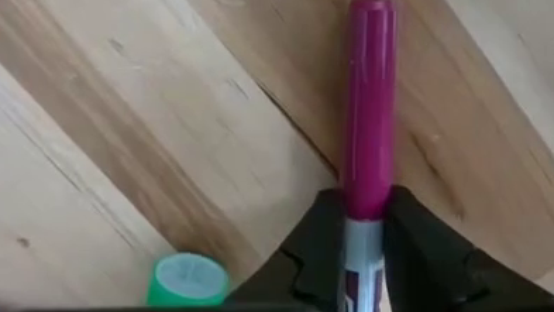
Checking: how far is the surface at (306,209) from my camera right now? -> The surface at (306,209) has a depth from the camera of 0.085 meters.
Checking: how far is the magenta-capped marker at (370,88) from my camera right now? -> The magenta-capped marker at (370,88) has a depth from the camera of 0.075 meters.
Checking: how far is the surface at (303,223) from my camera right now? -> The surface at (303,223) has a depth from the camera of 0.082 meters.
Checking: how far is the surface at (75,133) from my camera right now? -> The surface at (75,133) has a depth from the camera of 0.085 meters.
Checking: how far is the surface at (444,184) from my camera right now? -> The surface at (444,184) has a depth from the camera of 0.080 meters.
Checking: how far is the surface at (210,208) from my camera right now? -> The surface at (210,208) has a depth from the camera of 0.087 meters.
